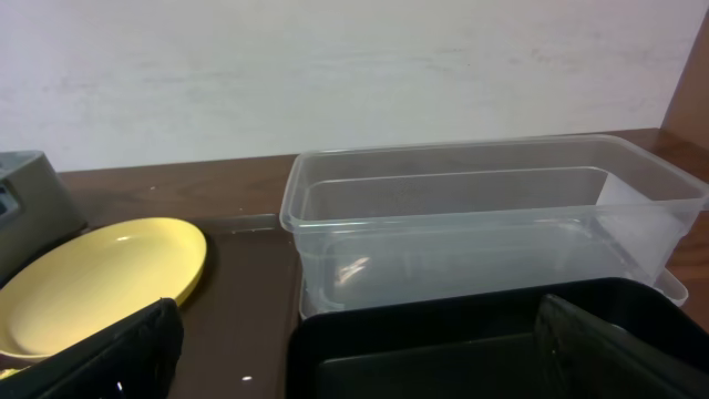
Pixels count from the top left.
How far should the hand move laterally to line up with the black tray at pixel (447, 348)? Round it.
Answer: Right: 7 centimeters.
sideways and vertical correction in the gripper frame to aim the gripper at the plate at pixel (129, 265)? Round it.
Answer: Left: 24 centimeters, down: 15 centimeters.
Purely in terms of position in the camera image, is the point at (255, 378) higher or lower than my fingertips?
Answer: Lower.
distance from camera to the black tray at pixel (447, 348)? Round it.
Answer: 27 centimeters.
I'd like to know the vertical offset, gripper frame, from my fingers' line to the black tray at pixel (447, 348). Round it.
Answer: Down: 14 centimeters.
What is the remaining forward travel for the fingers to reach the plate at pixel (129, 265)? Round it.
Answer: 24 centimeters.
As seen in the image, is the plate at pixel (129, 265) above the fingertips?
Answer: Yes.
